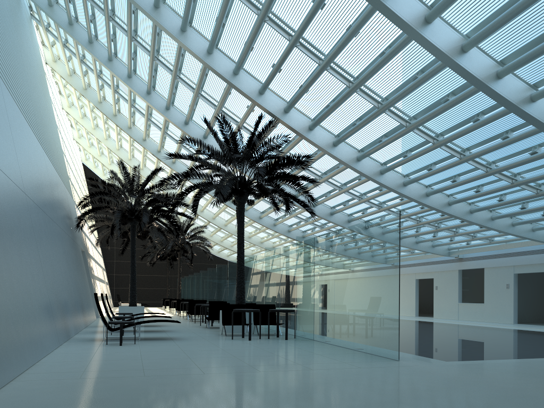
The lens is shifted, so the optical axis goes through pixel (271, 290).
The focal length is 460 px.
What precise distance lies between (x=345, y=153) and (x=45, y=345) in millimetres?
11004

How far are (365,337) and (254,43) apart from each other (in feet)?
29.8

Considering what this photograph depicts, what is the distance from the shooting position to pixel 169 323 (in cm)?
1820

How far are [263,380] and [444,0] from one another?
7670 millimetres

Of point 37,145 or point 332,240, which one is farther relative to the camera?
point 37,145

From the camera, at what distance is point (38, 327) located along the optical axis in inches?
321

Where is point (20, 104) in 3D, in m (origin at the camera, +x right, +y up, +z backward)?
(-6.39, 4.71, -11.77)

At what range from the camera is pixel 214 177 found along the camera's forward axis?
16699mm

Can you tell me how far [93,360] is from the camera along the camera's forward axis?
7.73m

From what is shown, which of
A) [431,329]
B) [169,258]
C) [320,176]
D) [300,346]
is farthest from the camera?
[169,258]

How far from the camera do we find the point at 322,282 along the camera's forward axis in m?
11.4

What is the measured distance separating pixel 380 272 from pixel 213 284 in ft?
57.4

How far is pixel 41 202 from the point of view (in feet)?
38.6

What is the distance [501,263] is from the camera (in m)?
21.4

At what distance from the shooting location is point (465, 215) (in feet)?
54.8

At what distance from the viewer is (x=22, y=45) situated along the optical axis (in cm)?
1509

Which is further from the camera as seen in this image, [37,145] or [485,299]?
[485,299]

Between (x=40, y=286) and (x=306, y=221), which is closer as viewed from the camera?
(x=40, y=286)

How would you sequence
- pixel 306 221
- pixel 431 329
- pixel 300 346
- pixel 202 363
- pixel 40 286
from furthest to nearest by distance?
1. pixel 306 221
2. pixel 431 329
3. pixel 300 346
4. pixel 40 286
5. pixel 202 363

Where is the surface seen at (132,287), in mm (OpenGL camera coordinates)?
(-5802, 105, -19270)

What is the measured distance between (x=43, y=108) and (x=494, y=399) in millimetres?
18420

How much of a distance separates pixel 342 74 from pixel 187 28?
515 centimetres

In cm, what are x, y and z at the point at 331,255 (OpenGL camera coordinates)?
(140, 81, -1092)
